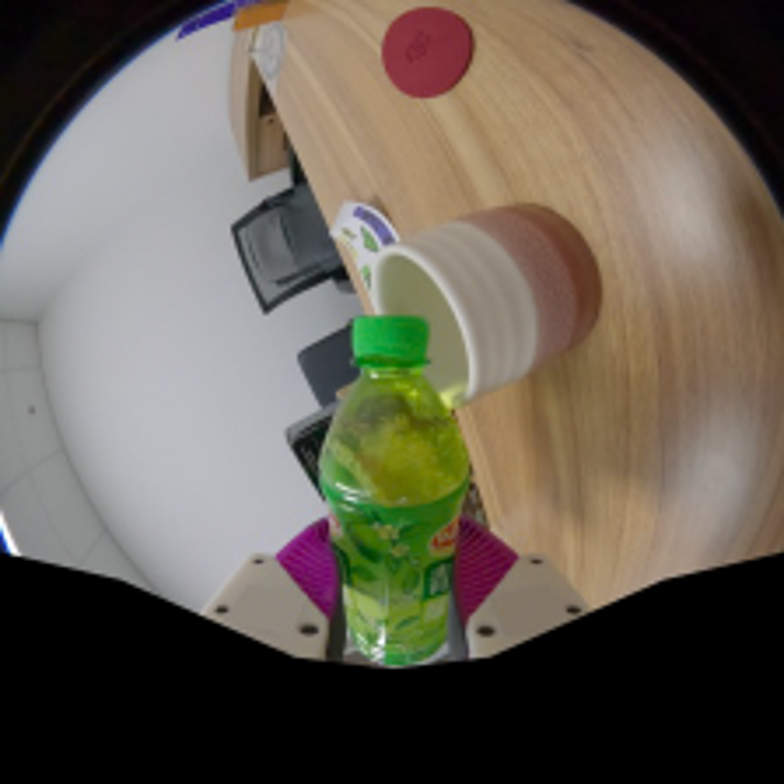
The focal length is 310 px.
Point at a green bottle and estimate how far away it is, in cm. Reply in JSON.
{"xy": [393, 467], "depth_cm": 8.9}
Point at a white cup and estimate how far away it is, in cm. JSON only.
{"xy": [502, 292], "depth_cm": 9.5}
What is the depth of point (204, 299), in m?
1.247
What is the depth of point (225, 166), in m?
1.130
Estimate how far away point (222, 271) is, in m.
1.259
